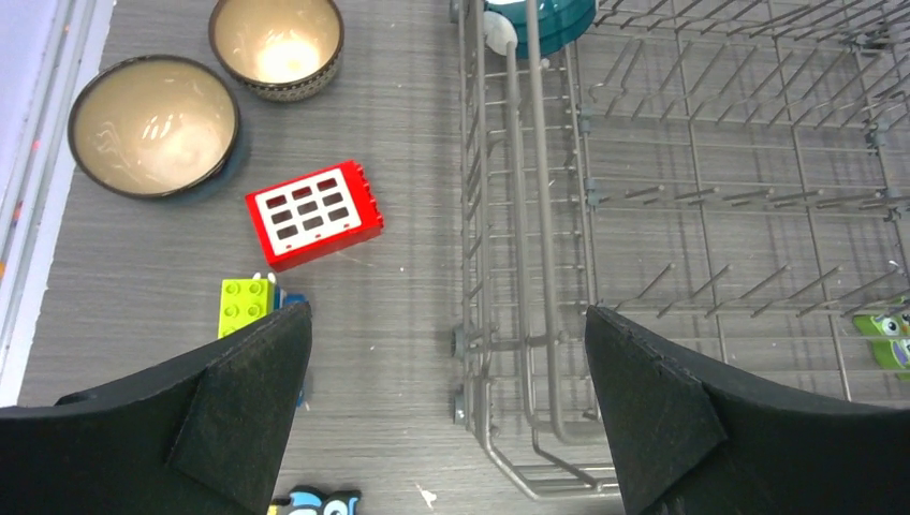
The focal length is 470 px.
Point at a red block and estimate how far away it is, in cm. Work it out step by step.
Pixel: (313, 214)
Endpoints: (258, 235), (371, 195)
Span in pixels = √((371 - 258)² + (235 - 195)²) = 120 px
Actual span ≈ 9.7 cm
Depth = focal length × actual span / span in pixels = 470 × 9.7 / 120 = 38.0 cm
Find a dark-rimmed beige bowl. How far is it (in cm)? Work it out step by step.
Pixel: (152, 128)
Endpoints: (153, 55), (153, 197)
Span in pixels = 197 - 55 = 142 px
Actual span ≈ 11.4 cm
Depth = focal length × actual span / span in pixels = 470 × 11.4 / 142 = 37.7 cm
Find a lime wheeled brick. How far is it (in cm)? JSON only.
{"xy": [248, 294], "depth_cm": 32.8}
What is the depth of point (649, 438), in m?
0.101
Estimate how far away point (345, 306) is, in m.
0.400
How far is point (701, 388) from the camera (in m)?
0.081
